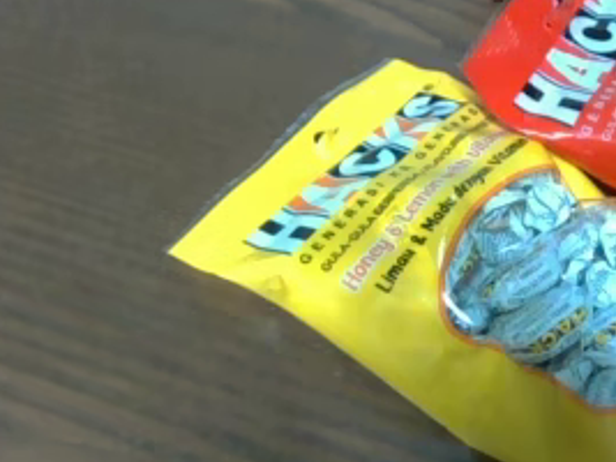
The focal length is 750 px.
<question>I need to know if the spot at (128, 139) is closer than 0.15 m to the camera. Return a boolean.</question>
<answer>false</answer>
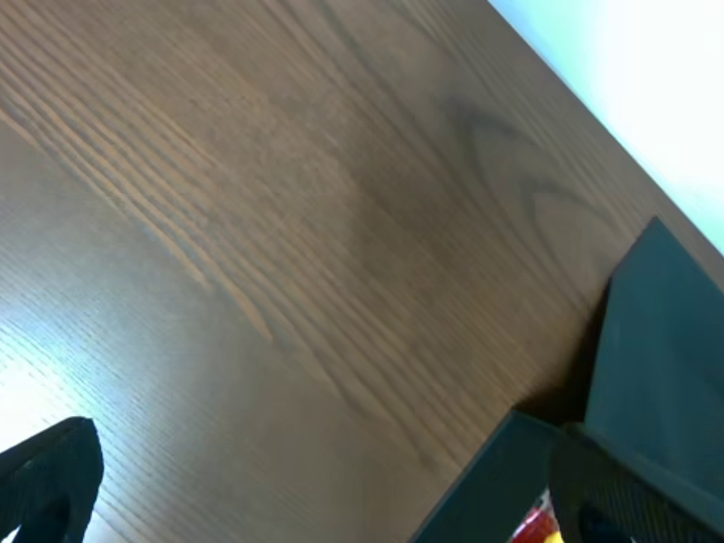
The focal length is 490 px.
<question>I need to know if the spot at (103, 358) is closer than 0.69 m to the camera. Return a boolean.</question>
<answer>true</answer>
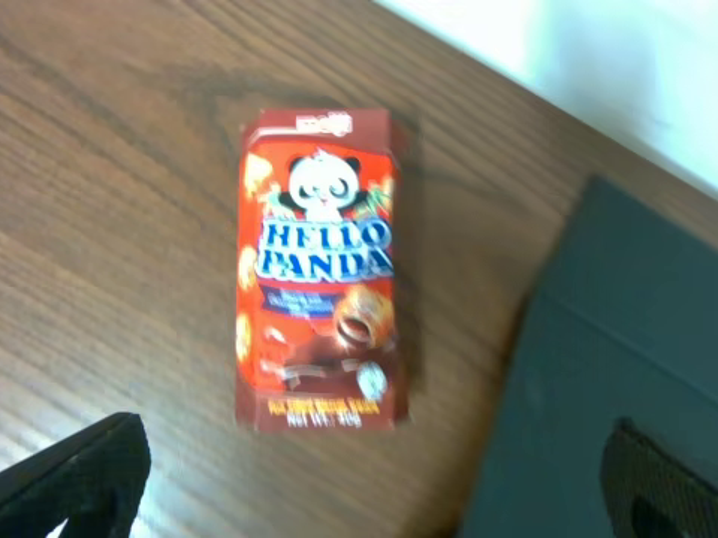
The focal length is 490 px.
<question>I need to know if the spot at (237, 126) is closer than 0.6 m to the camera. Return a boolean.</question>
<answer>true</answer>
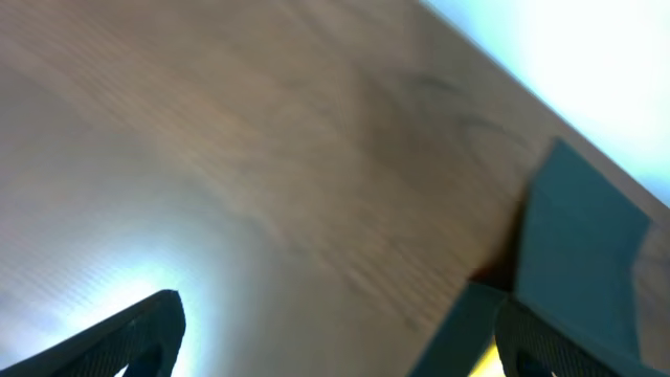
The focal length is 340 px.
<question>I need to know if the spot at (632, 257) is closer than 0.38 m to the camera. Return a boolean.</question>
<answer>false</answer>
